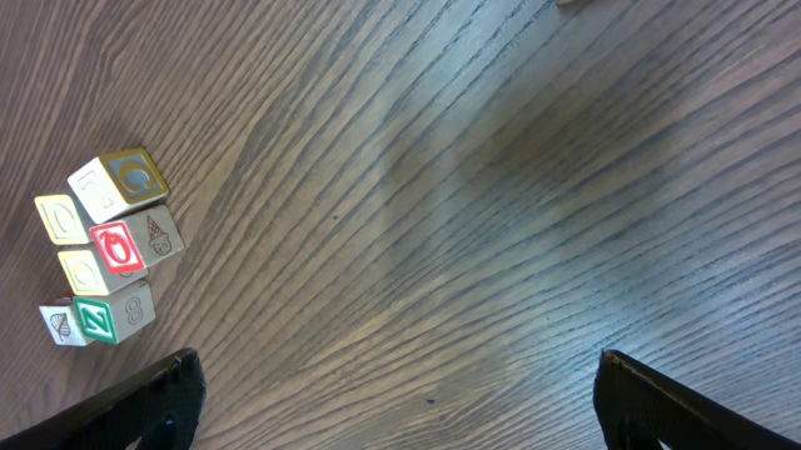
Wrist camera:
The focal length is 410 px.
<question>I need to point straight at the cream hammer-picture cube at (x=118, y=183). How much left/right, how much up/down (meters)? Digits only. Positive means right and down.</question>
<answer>[-0.148, -0.002]</answer>
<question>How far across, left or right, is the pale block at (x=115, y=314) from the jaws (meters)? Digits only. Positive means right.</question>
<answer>-0.176</answer>
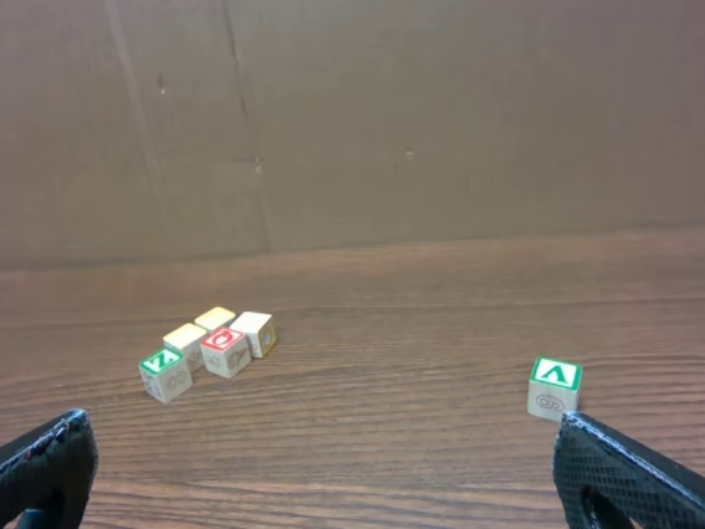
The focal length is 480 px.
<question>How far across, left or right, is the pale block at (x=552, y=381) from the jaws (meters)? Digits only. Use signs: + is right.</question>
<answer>0.151</answer>
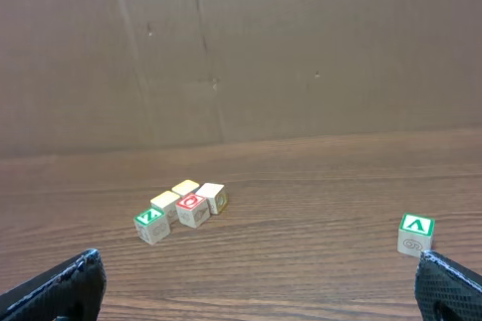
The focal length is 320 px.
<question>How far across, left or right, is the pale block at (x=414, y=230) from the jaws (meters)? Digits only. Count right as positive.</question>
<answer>0.152</answer>
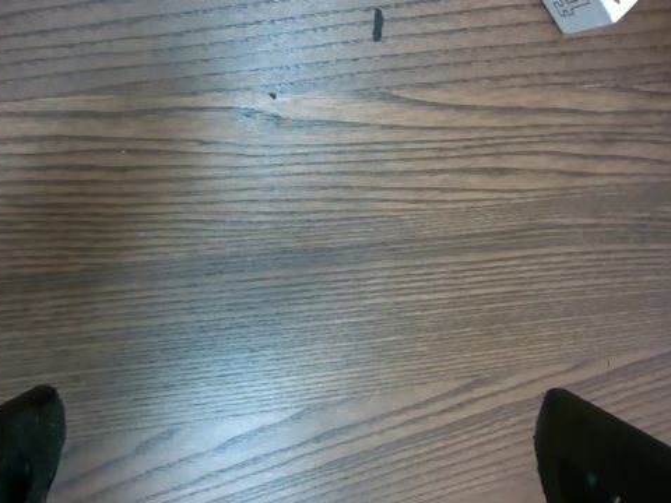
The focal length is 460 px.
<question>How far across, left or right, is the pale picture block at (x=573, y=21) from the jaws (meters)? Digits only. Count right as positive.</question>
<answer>0.129</answer>
